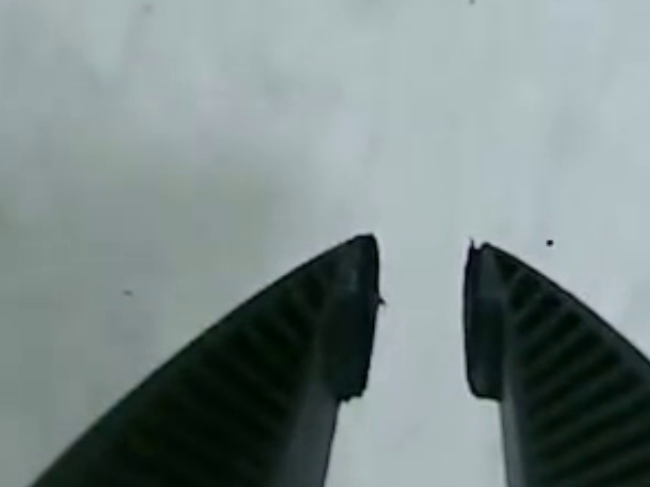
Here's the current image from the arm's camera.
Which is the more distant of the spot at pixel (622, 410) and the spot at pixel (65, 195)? spot at pixel (65, 195)
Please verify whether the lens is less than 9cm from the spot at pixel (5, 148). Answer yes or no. no
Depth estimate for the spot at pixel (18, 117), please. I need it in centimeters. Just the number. 19.5
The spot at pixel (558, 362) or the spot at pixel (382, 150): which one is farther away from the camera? spot at pixel (382, 150)
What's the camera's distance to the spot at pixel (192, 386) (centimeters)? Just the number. 11.1
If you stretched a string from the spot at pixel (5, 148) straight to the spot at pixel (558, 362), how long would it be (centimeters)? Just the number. 12.3
